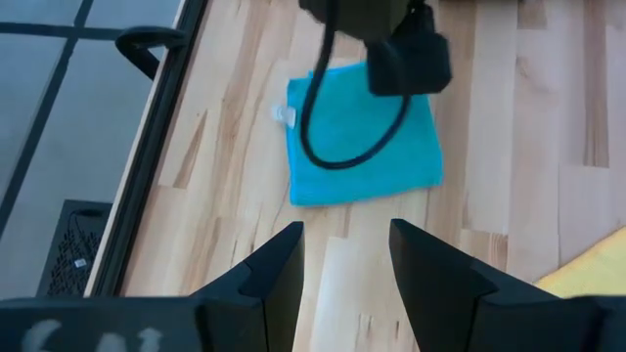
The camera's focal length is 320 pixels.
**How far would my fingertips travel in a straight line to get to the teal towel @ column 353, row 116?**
26.7 cm

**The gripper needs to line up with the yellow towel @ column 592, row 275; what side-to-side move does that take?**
23.9 cm to the right

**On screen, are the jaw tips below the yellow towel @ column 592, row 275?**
no

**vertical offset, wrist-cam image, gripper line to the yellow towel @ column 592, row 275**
12.3 cm down

